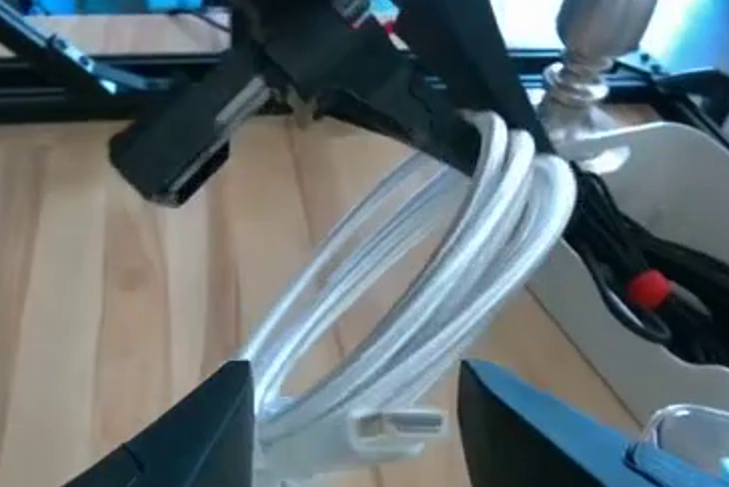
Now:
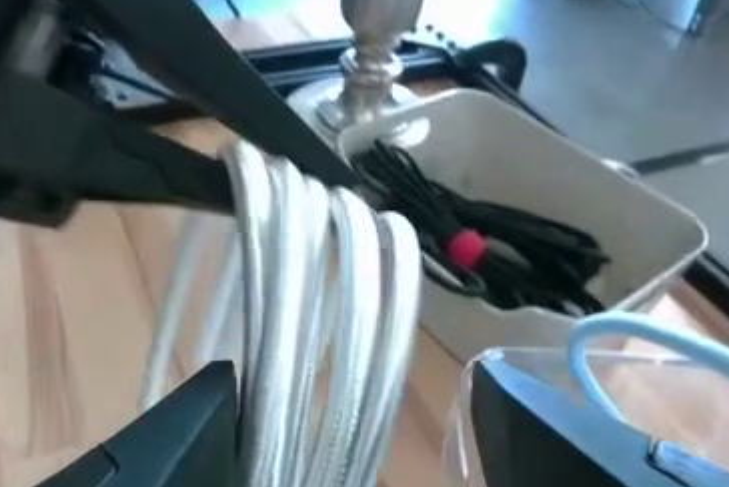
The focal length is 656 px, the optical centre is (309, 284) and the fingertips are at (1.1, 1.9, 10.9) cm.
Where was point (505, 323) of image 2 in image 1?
[692, 379]
